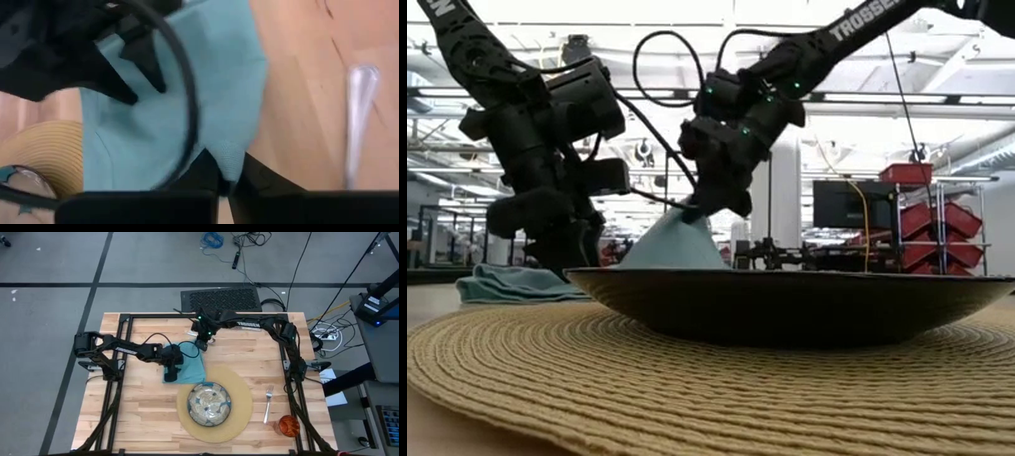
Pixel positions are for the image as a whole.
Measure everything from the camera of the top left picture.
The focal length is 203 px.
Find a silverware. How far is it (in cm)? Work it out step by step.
Location: (356, 118)
Edges: (358, 169), (363, 64)
Apparent size = √((363 - 358)² + (169 - 64)²) = 105 px
Physical size ≈ 8.8 cm
Depth = focal length × physical size / apparent size = 203 × 8.8 / 105 = 17.0 cm
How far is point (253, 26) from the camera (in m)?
0.205
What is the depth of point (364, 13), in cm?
17.9
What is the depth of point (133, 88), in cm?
24.4
